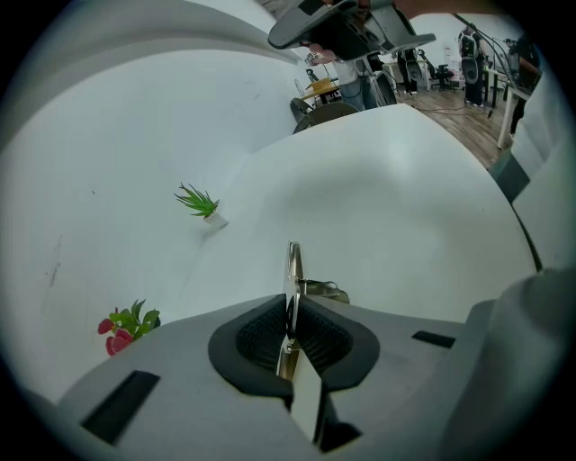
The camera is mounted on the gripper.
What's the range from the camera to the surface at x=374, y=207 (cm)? 16.1 cm
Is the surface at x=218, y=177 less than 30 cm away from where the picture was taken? no
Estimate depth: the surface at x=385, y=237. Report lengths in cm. 13.7 cm
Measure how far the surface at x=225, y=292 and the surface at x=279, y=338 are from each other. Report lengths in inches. 6.0 in
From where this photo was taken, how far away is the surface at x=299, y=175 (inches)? 11.0 in
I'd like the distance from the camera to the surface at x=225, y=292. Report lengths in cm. 20.4 cm
